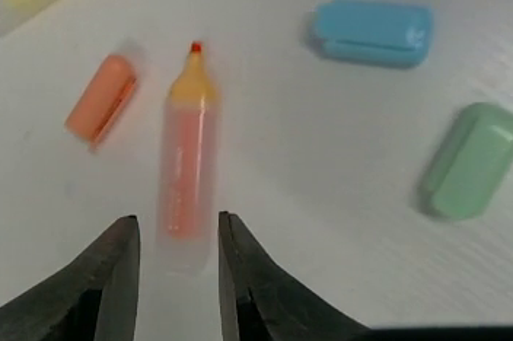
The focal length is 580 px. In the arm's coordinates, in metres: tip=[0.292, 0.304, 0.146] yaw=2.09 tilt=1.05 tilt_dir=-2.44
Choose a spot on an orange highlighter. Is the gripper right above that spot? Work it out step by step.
Orange highlighter: pixel (188, 151)
Going straight down, the gripper lands at: (263, 231)
Error right in the picture: about -0.029 m
Error up in the picture: about 0.035 m
Picture right, in the arm's axes = (cos(yaw), sin(yaw)) = (cos(2.09), sin(2.09)) = (-0.496, 0.868)
Picture up, in the arm's axes = (-sin(yaw), cos(yaw)) = (-0.868, -0.496)
Move = error right * picture right + error up * picture up = -0.029 * (-0.496, 0.868) + 0.035 * (-0.868, -0.496) = (-0.016, -0.043) m
New position = tip + move = (0.292, 0.304) + (-0.016, -0.043) = (0.276, 0.261) m
Distance to move = sqrt((-0.016)^2 + (-0.043)^2) = 0.046 m
Lined up (within 0.02 m)? 0.046 >= 0.02, so no
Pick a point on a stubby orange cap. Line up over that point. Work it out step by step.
Stubby orange cap: pixel (103, 98)
Going straight down, the gripper lands at: (263, 231)
Error right in the picture: about -0.065 m
Error up in the picture: about 0.059 m
Picture right, in the arm's axes = (cos(yaw), sin(yaw)) = (cos(2.09), sin(2.09)) = (-0.496, 0.868)
Picture up, in the arm's axes = (-sin(yaw), cos(yaw)) = (-0.868, -0.496)
Move = error right * picture right + error up * picture up = -0.065 * (-0.496, 0.868) + 0.059 * (-0.868, -0.496) = (-0.019, -0.086) m
New position = tip + move = (0.292, 0.304) + (-0.019, -0.086) = (0.273, 0.218) m
Distance to move = sqrt((-0.019)^2 + (-0.086)^2) = 0.088 m
Lined up to begin with (within 0.02 m)? 0.088 >= 0.02, so no
